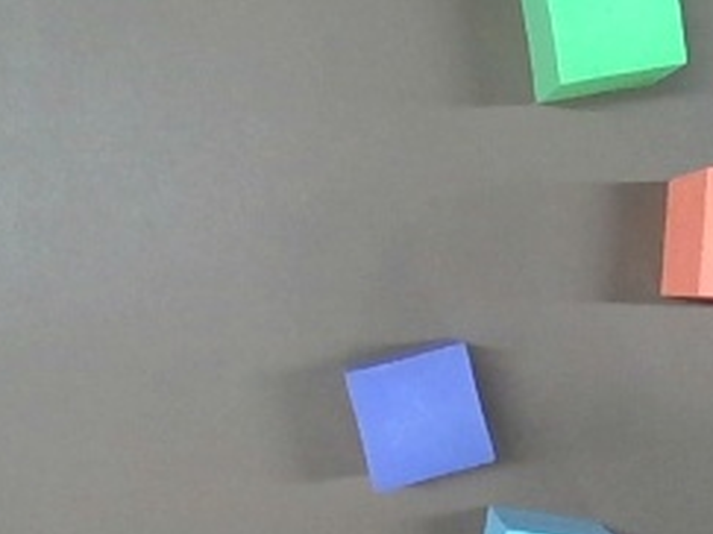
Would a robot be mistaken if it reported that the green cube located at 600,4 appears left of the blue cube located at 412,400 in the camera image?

yes

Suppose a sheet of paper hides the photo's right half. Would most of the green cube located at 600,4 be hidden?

yes

